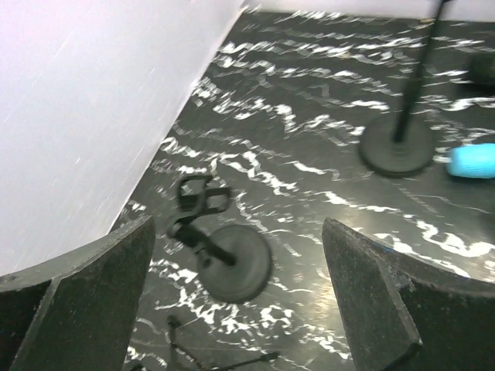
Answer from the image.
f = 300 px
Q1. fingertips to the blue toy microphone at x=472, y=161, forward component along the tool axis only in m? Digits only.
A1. 0.189

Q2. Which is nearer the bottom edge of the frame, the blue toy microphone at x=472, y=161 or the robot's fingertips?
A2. the robot's fingertips

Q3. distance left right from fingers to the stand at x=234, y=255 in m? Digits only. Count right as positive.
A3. -0.009

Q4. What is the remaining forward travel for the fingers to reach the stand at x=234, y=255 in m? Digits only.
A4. 0.123

